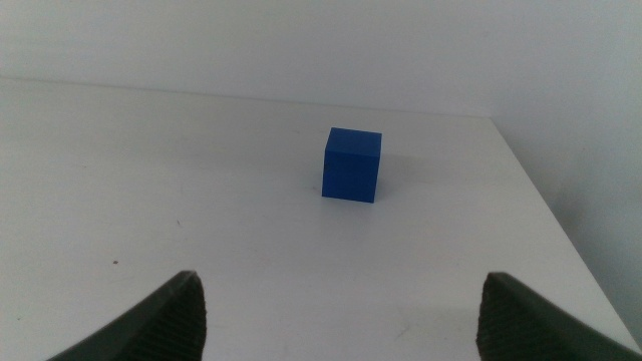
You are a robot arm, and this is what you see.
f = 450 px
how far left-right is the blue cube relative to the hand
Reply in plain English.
The lateral shift required before the jaws line up with the blue cube is 0.021 m to the right.
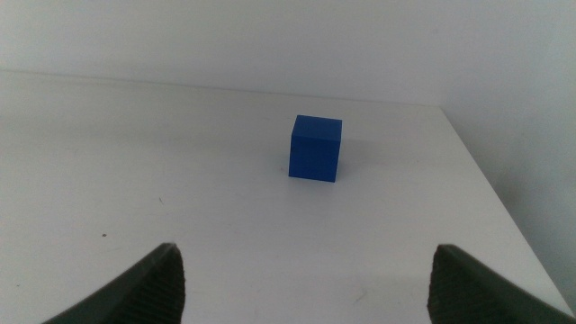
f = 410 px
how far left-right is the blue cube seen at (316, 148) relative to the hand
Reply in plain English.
The lateral shift required before the jaws line up with the blue cube seen at (316, 148) is 0.021 m to the right.
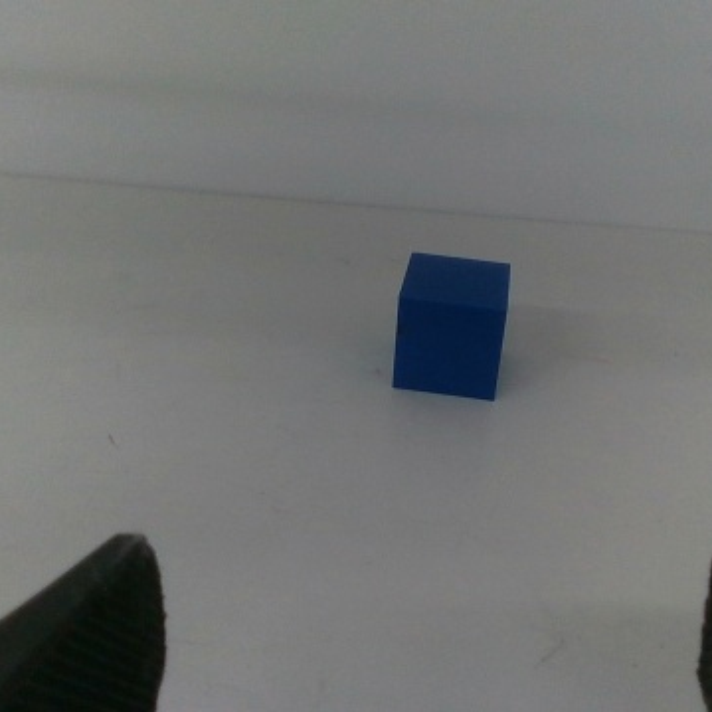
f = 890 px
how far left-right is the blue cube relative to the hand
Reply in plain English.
The lateral shift required before the jaws line up with the blue cube is 0.021 m to the right.
